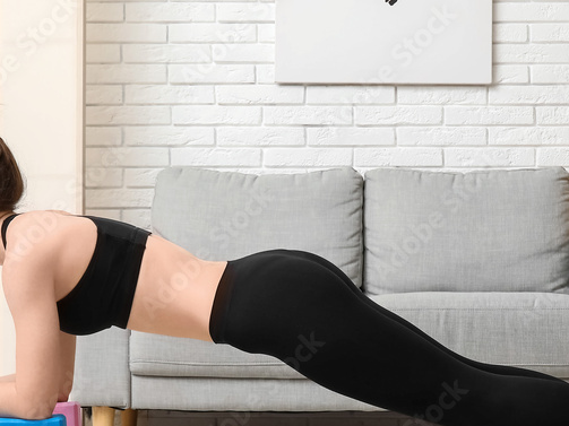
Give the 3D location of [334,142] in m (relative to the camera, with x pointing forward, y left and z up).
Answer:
(3.32, -0.18, 0.25)

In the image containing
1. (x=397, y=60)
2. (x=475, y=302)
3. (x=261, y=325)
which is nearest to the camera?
(x=261, y=325)

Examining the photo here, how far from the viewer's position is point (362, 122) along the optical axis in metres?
3.32

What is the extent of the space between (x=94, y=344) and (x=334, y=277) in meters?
1.16

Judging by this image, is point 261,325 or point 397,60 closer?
point 261,325

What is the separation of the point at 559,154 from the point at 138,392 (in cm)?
173

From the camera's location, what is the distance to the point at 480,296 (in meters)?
2.67

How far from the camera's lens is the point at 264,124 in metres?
3.33

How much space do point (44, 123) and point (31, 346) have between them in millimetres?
1461

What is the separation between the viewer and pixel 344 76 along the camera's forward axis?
3303 millimetres

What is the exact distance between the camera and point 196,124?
3332 mm

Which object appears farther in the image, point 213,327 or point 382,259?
point 382,259

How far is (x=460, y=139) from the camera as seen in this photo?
330cm

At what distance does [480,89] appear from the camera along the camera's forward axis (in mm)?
3308

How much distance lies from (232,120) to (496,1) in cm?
105

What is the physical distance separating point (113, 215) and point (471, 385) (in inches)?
75.7

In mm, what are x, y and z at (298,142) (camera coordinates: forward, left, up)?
(3324, -50, 254)

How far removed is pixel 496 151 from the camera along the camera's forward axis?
3.30 meters

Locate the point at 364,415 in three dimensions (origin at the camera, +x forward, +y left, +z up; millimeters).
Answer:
(3233, -288, -726)

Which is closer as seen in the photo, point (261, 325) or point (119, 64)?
point (261, 325)

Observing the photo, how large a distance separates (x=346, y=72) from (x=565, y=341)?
50.5 inches

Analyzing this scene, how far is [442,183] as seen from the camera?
3058 mm

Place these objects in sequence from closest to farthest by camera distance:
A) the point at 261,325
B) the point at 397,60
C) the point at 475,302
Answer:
the point at 261,325, the point at 475,302, the point at 397,60
